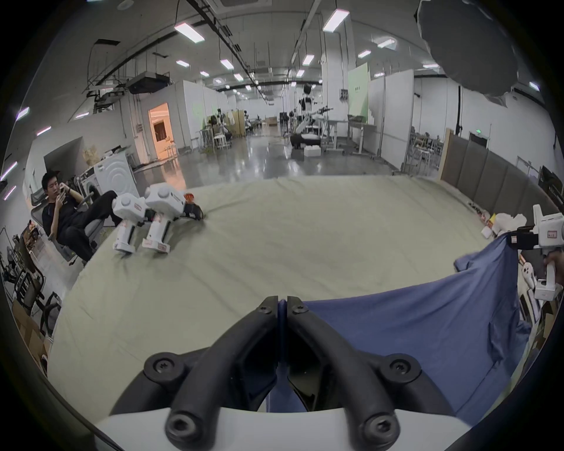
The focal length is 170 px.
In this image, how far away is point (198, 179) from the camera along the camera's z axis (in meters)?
2.586

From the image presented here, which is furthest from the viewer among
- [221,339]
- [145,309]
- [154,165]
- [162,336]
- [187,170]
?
[154,165]

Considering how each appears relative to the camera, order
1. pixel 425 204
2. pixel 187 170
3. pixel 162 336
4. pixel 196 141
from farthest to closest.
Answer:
pixel 196 141, pixel 187 170, pixel 425 204, pixel 162 336

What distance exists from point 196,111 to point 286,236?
22.961 ft

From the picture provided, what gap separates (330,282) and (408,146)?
8.934 ft

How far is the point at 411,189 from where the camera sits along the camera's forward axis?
0.664 metres

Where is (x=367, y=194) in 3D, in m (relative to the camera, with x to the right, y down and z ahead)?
(0.351, -0.133, 0.626)

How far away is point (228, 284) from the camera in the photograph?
32.5cm

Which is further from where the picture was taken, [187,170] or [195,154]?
[195,154]

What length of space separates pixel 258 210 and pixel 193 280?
31.5 centimetres

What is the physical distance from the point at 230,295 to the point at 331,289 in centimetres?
20.2

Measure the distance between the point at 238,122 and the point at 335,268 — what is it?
22.086 ft

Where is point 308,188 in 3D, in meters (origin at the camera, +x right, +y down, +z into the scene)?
(0.112, -0.158, 0.683)

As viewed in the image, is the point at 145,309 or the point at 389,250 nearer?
the point at 145,309

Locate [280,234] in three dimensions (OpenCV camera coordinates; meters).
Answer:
(-0.003, 0.022, 0.452)

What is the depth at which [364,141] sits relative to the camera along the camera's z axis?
334.6cm

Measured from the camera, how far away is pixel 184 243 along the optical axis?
1.447 feet

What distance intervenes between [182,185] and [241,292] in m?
2.802

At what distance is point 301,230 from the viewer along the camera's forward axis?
1.515 feet

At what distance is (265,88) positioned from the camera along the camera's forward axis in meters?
4.945

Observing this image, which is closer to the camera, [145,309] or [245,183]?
[145,309]

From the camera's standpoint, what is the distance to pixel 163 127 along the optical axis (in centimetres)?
456.2

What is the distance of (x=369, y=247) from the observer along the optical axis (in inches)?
15.30
